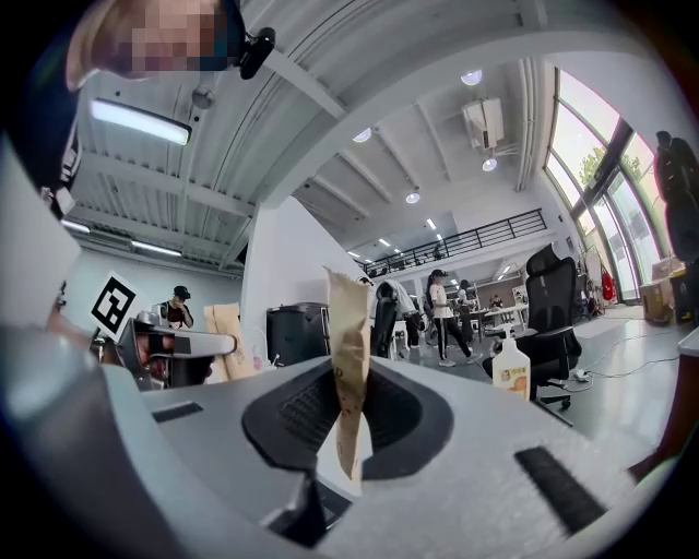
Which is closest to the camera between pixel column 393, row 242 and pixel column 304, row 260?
Pixel column 304, row 260.
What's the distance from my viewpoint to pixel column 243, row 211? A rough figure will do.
Approx. 7 feet.
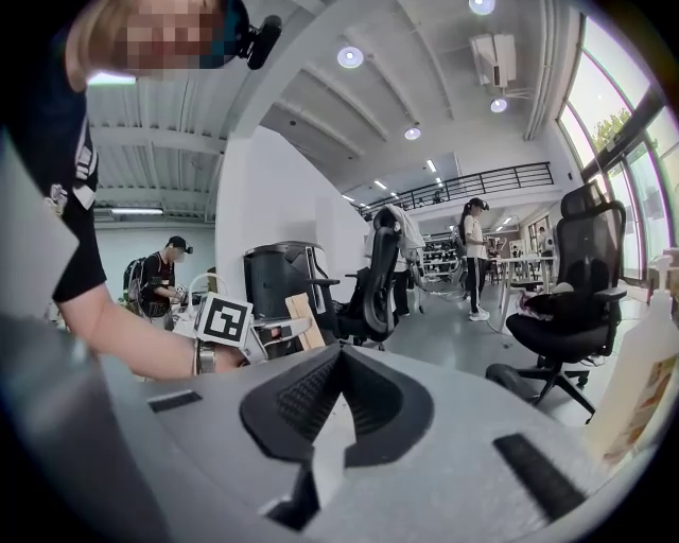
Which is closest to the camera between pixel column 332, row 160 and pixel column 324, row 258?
Pixel column 324, row 258.
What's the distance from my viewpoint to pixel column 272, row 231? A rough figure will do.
Approx. 8 feet.
